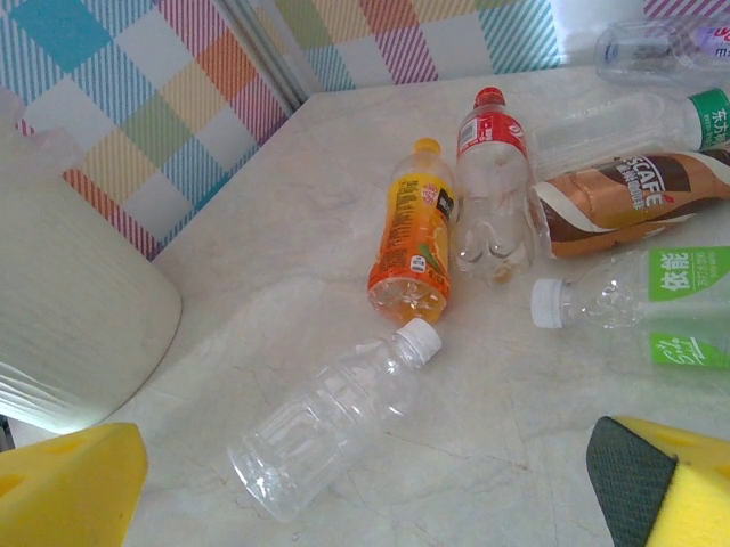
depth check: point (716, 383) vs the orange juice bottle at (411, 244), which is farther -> The orange juice bottle at (411, 244).
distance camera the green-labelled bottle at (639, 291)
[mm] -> Approximately 243 mm.
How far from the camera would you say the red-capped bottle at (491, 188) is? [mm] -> Approximately 355 mm.
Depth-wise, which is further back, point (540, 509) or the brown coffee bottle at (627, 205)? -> The brown coffee bottle at (627, 205).
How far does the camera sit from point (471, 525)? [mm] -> Approximately 259 mm.
